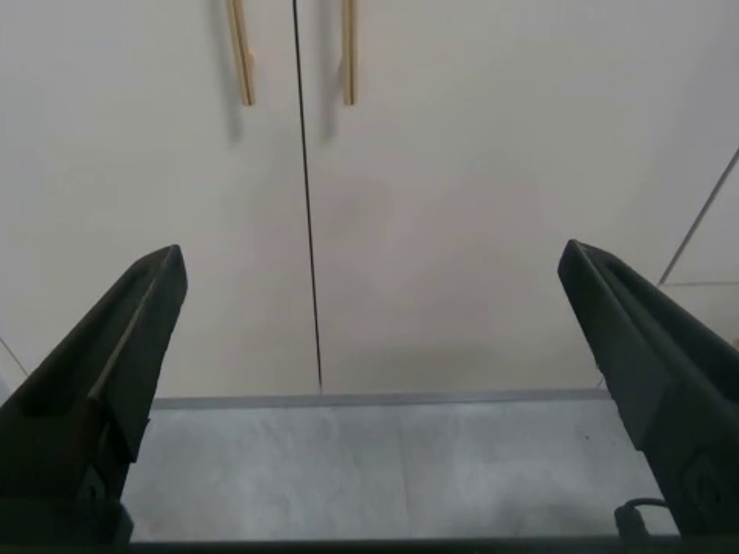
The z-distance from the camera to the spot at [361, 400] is 30.7 in.
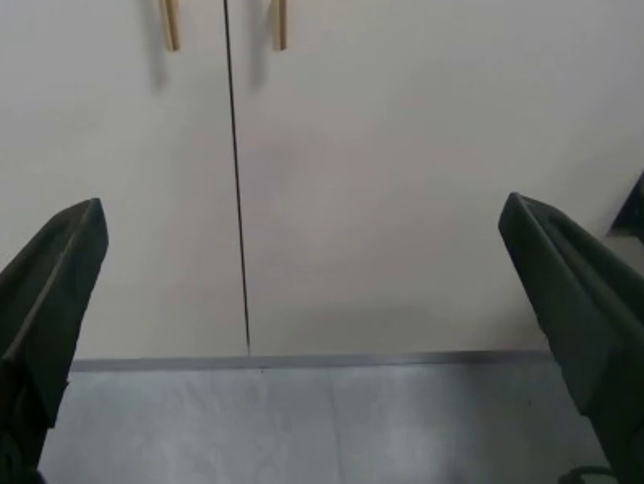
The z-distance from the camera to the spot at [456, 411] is 30.4 in.
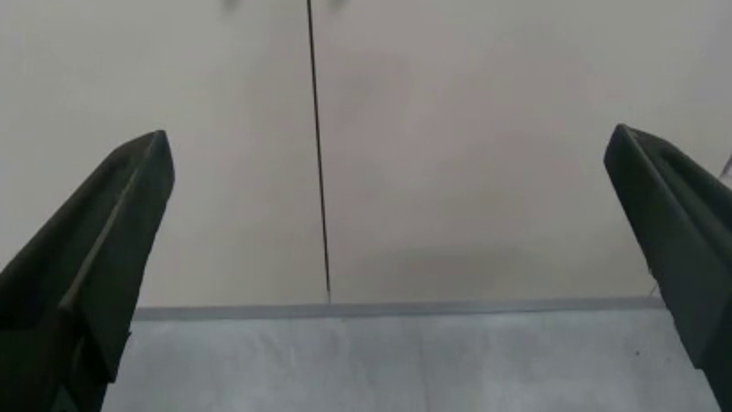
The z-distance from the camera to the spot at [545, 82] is 18.2 in.
